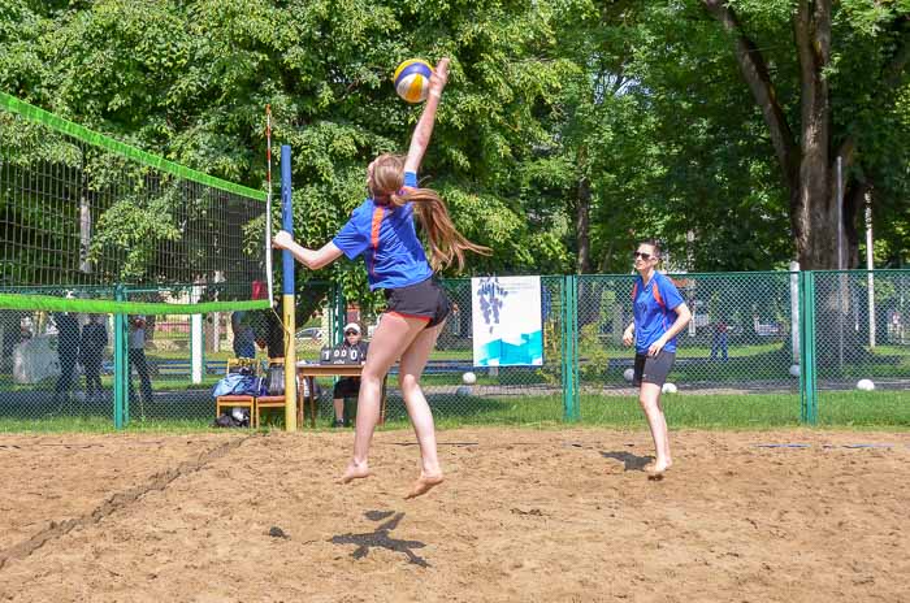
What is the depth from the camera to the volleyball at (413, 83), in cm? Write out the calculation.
Edge pixels: (413, 58), (413, 103)
Real size across the view ≈ 31.7 cm
Size in pixels = 103 − 58 = 45 px
Focal length ≈ 1020 px
Distance = focal length × real size ÷ size in pixels = 1020 × 31.7 ÷ 45 = 718.5 cm
